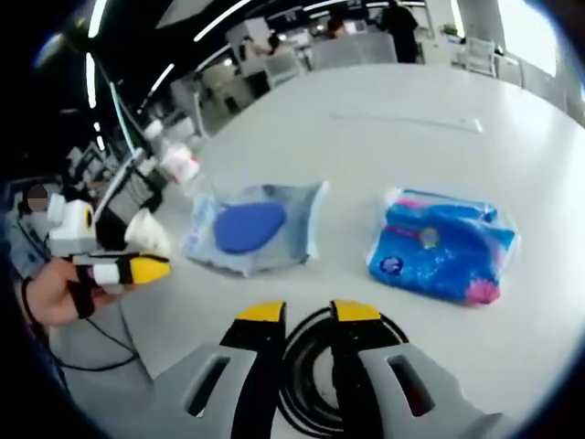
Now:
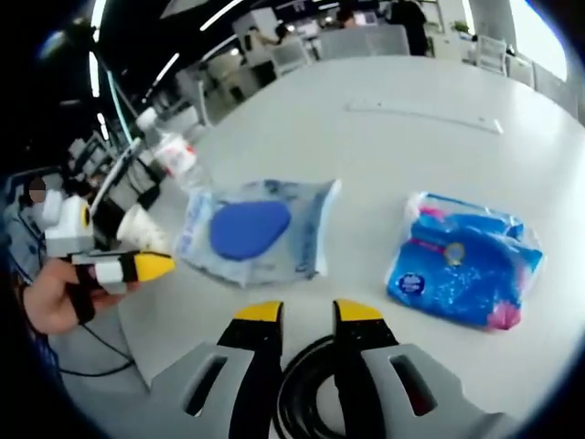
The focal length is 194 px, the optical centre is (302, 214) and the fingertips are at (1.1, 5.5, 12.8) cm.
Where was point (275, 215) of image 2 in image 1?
[272, 214]
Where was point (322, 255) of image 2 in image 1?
[314, 244]
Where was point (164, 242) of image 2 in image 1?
[170, 243]
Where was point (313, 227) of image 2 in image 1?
[305, 221]
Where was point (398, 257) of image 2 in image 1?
[378, 242]
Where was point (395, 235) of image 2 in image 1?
[373, 223]
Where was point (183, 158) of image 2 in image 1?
[188, 166]
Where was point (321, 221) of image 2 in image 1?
[312, 216]
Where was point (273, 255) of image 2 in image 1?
[271, 247]
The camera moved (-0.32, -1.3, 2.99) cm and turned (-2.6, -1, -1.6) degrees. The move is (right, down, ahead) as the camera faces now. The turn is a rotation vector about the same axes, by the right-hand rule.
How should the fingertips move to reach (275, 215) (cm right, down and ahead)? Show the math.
Same point in image 1: (272, 214)
Lens distortion: small
With the camera's turn undone = (272, 214) rotated by (2.6, 1, 1.6) degrees = (276, 204)
Shift in y = 204 - 215 = -11 px
Pixels from centre = 204 - 214 = -10 px
Depth = (focal length * move down - pixels from centre * move ahead) / shift = (194 * (-1.3) - (-10) * 2.99) / (-11) = (-252.2 - (-29.9)) / (-11) = -222.3 / (-11) = 20.2 cm
Right of the camera = (x - centre x) * depth / focal length = (275 - 302) * 20.2 / 194 = -2.8 cm
Down from the camera = (y - centre y) * depth / focal length = (215 - 214) * 20.2 / 194 = 0.1 cm
Offset = (right, down, depth) - fingertips = (-2.8, 0.1, 20.2) - (1.1, 5.5, 12.8) = (-3.9, -5.4, 7.4) cm
Would closing now pinch that exact spot? no
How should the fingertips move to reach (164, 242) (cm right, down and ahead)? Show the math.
Same point in image 1: (170, 243)
Lens distortion: too large to triangulate
Estimated depth: about 25.3 cm
Right of the camera: about -22.4 cm
Down from the camera: about 4.6 cm
Offset = (right, down, depth) - fingertips = (-22.4, 4.6, 25.3) - (1.1, 5.5, 12.8) = (-23.5, -0.9, 12.5) cm
Would closing now pinch that exact spot? no
